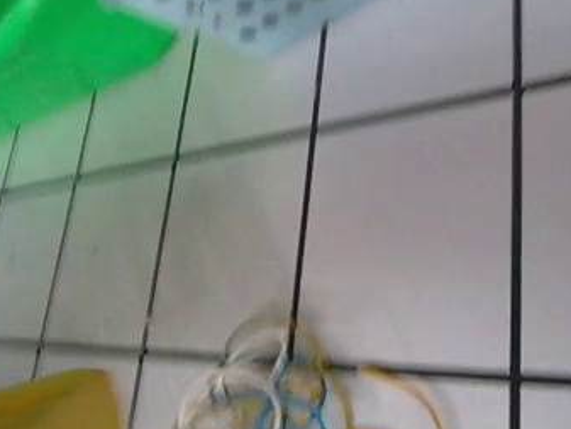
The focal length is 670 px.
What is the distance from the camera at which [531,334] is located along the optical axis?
0.208 meters

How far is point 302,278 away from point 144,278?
0.366 feet

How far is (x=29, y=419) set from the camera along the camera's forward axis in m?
0.083

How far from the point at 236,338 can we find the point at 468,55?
0.515 ft

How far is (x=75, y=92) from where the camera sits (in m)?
0.444

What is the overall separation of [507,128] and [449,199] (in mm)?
33

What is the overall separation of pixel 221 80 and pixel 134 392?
0.161 meters

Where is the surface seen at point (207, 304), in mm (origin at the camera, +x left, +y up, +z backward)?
(35, -41, -324)

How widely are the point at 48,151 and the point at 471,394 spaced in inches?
13.92

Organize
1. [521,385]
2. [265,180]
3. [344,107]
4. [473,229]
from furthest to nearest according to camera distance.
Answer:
[265,180], [344,107], [473,229], [521,385]

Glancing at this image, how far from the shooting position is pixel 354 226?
270mm

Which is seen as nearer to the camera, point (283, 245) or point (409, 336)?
point (409, 336)

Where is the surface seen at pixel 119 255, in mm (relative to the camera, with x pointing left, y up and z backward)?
(89, -21, -385)

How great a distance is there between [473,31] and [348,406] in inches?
5.91

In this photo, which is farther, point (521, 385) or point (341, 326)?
point (341, 326)

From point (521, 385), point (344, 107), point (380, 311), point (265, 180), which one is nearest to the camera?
point (521, 385)

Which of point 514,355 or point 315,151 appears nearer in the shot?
point 514,355

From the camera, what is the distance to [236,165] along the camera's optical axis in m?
0.333

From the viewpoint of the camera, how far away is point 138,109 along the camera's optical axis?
409 mm

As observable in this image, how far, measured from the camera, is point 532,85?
22.6 cm

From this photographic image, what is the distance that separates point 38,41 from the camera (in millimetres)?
338

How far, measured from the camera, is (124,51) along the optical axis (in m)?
0.383

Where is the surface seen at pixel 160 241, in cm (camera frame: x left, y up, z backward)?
(6.3, -1.3, -36.2)
